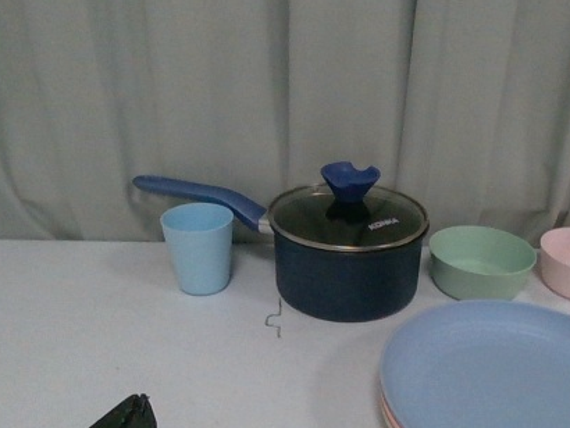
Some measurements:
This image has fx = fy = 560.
Prompt: Say the light blue cup is blown leftward. Does it drift toward the middle or the edge of the image?
Response: The edge.

Prompt: Which way should the wrist camera pan, right or left, to bring the light blue cup to the middle of the image?
Response: Left.

